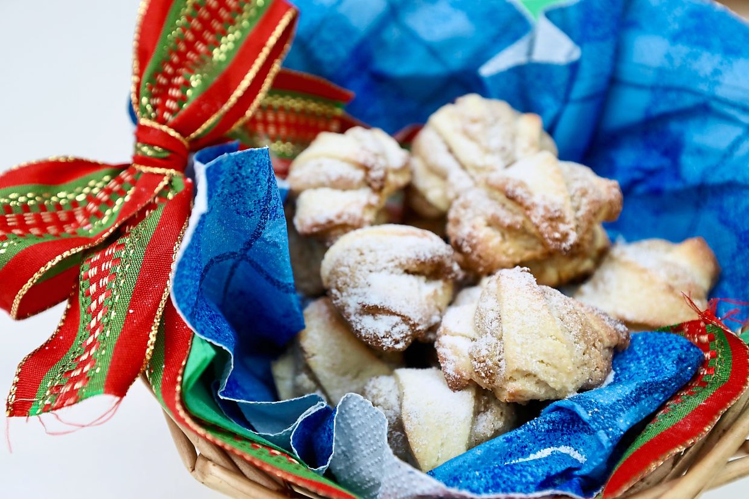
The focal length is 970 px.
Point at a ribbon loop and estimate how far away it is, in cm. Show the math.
Pixel: (159, 147)
Endpoints: (136, 134), (186, 162)
Size in the image = √((186 − 136)² + (162 − 134)²) = 57 px
Physical size ≈ 2.0 cm
Depth = focal length × physical size / size in the image = 970 × 2.0 / 57 = 34.0 cm
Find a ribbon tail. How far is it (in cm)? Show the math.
Pixel: (108, 313)
Endpoints: (36, 414), (191, 185)
Size in the image = √((191 − 36)² + (414 − 185)²) = 277 px
Physical size ≈ 8.8 cm
Depth = focal length × physical size / size in the image = 970 × 8.8 / 277 = 30.8 cm
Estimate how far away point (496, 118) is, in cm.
40.0
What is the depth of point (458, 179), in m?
0.386
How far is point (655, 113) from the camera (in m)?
0.406
